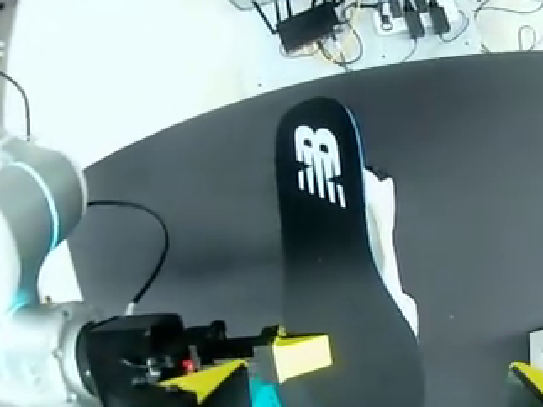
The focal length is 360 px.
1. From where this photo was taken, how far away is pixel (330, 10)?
~41.1 inches
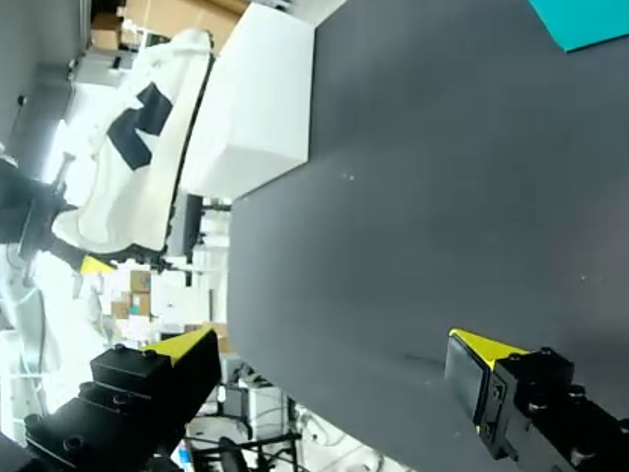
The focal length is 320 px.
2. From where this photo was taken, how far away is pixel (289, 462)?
~72.5 inches
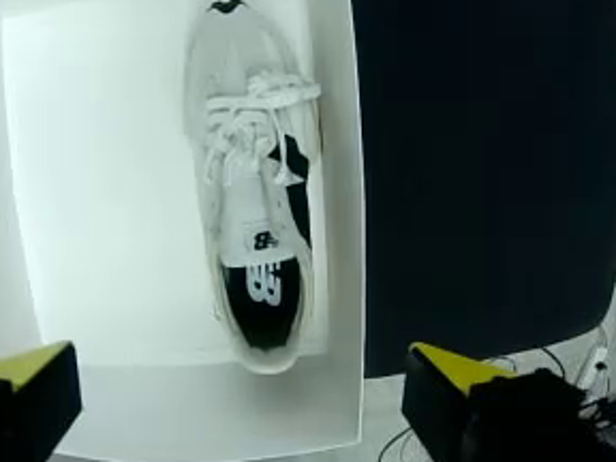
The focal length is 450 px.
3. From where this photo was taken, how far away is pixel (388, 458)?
~55.9 inches
